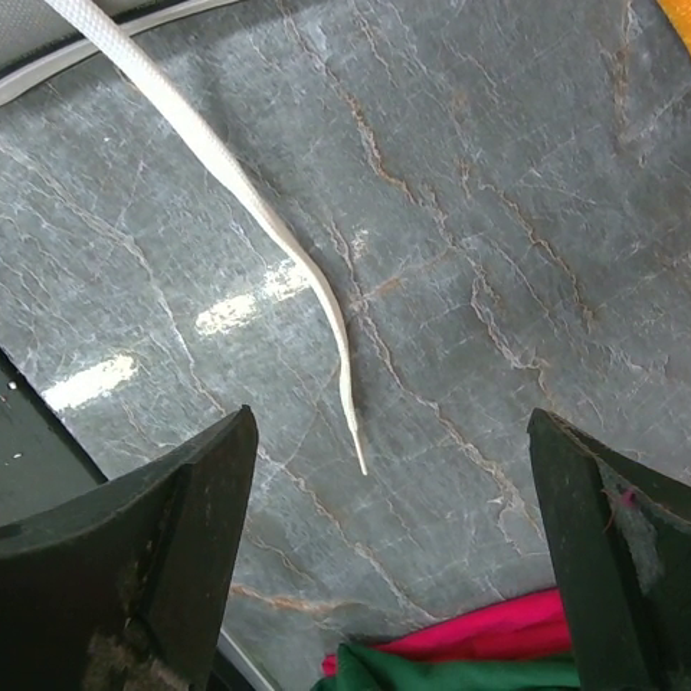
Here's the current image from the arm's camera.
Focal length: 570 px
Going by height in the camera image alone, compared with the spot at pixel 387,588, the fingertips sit higher.
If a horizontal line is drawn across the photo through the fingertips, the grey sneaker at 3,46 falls above it.
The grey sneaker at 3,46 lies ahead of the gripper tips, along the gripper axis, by 2.8 in.
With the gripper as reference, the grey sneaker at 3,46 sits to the left.
